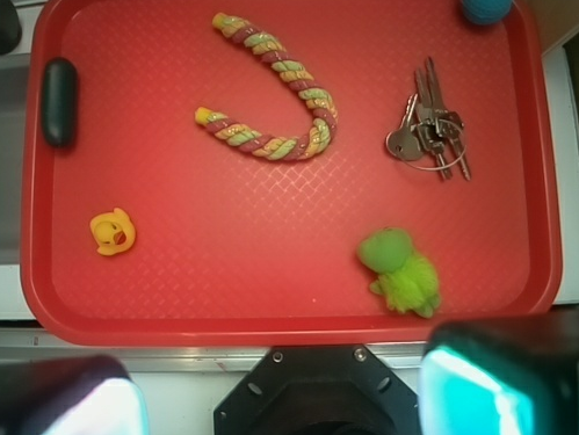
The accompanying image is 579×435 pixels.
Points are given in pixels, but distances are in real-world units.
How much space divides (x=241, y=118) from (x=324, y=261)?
0.13 m

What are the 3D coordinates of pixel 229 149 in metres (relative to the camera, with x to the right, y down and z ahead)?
(-0.047, -0.054, 0.304)

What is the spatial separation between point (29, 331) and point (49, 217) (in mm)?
91

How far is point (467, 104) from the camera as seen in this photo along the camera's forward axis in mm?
312

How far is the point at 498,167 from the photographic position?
0.31 meters

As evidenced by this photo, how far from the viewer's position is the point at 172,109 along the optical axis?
0.31 metres

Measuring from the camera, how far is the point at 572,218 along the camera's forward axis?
0.30 meters

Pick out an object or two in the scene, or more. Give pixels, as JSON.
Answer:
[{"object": "rope", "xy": [315, 98]}]

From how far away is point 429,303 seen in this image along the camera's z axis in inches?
10.90

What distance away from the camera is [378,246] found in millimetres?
274

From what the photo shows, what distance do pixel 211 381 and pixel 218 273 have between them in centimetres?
8.2

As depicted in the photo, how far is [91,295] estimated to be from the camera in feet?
0.94

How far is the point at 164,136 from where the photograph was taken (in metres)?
0.30

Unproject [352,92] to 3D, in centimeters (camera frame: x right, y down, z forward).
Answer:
(5.0, -10.1, 31.2)

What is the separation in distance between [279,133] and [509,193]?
0.19 meters
